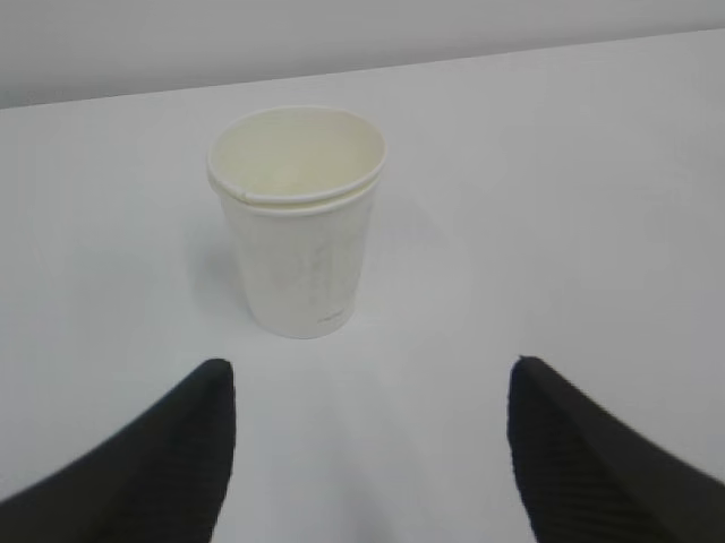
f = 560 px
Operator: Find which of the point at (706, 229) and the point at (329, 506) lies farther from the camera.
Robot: the point at (706, 229)
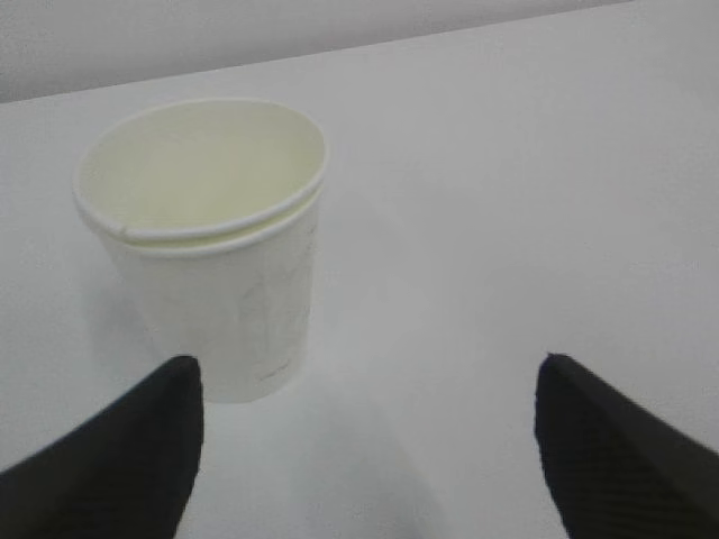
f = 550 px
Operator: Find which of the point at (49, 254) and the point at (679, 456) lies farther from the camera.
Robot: the point at (49, 254)
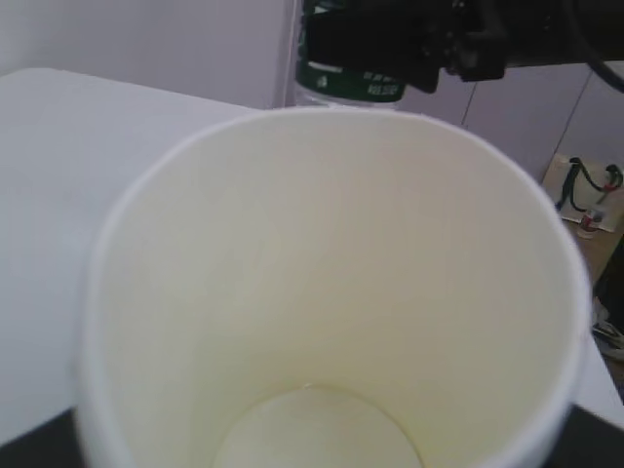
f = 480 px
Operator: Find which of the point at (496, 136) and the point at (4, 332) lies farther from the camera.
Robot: the point at (496, 136)
